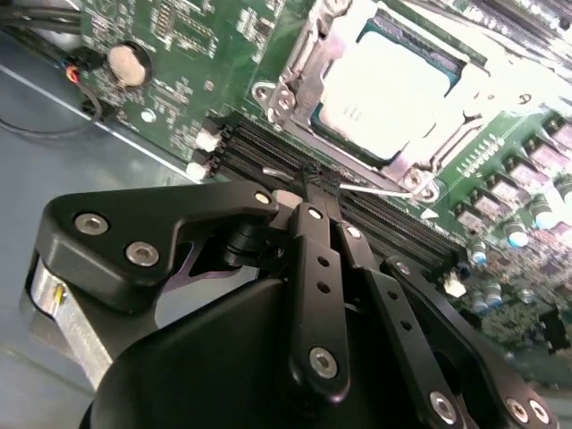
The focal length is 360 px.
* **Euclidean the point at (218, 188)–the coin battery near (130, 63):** 110 millimeters
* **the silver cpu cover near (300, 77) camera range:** 152 millimeters
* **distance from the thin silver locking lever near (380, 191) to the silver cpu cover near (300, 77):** 68 millimeters
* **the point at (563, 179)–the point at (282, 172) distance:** 127 millimeters
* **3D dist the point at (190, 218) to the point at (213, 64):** 107 millimeters
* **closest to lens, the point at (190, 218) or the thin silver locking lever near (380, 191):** The point at (190, 218)
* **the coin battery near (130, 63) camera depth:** 173 millimeters
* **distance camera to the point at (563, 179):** 151 millimeters
